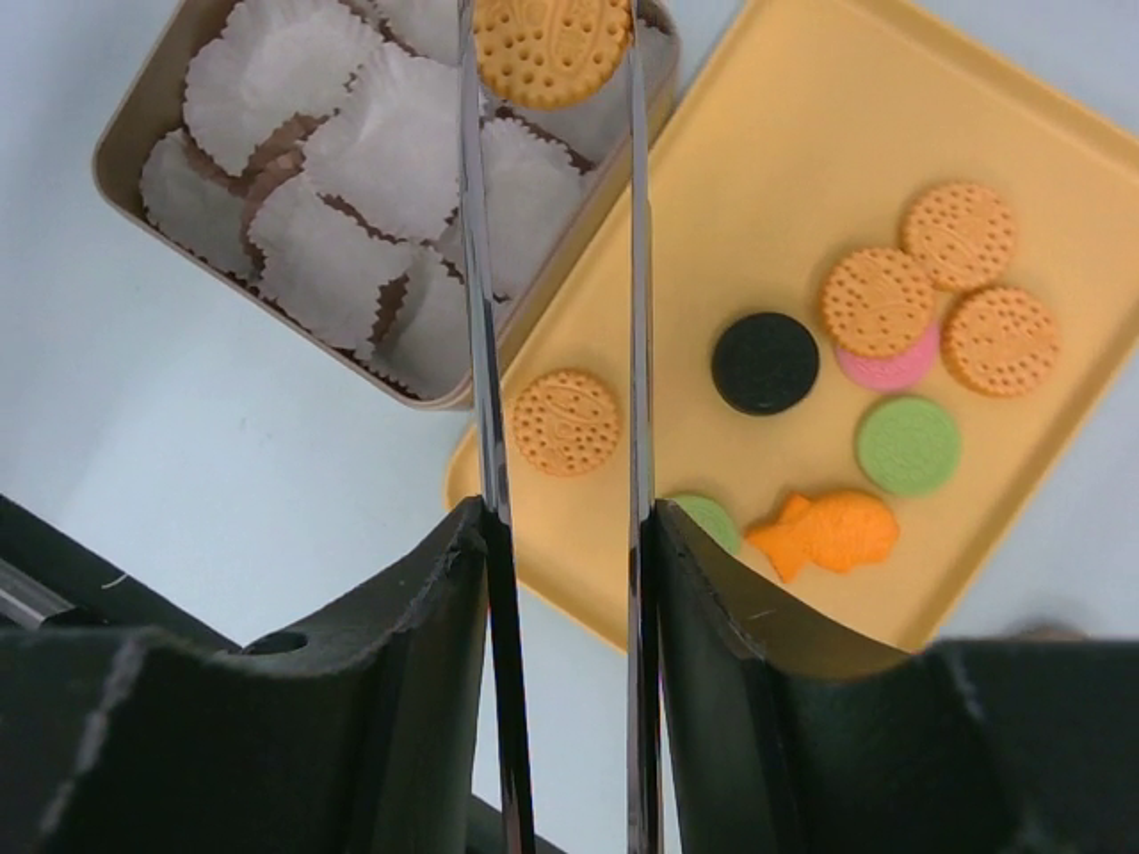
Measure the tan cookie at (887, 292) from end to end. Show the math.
Real size ≈ 4.6 cm
Edge pixels: (839, 341), (917, 263)
Apparent size = √((917 - 839)² + (341 - 263)²) = 110 px
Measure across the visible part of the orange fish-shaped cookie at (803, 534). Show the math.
Real size ≈ 6.2 cm
Edge pixels: (751, 543), (896, 520)
Apparent size = √((896 - 751)² + (543 - 520)²) = 147 px
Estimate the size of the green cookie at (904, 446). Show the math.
Real size ≈ 4.4 cm
Edge pixels: (856, 446), (960, 446)
Apparent size = 960 - 856 = 104 px
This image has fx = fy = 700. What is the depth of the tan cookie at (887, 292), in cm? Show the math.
Depth = focal length × real size / apparent size = 700 × 4.6 / 110 = 29.3 cm
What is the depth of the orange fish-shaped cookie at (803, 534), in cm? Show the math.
Depth = focal length × real size / apparent size = 700 × 6.2 / 147 = 29.5 cm
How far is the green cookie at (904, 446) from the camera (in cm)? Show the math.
Depth = focal length × real size / apparent size = 700 × 4.4 / 104 = 29.6 cm
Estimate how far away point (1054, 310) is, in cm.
30.3
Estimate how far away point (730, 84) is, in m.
0.313
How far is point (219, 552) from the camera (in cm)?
34.0
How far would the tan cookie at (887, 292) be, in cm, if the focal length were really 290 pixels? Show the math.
Depth = focal length × real size / apparent size = 290 × 4.6 / 110 = 12.1 cm
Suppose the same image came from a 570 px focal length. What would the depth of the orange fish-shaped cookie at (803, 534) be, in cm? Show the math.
Depth = focal length × real size / apparent size = 570 × 6.2 / 147 = 24.0 cm
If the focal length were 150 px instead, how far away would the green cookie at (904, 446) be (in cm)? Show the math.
Depth = focal length × real size / apparent size = 150 × 4.4 / 104 = 6.3 cm
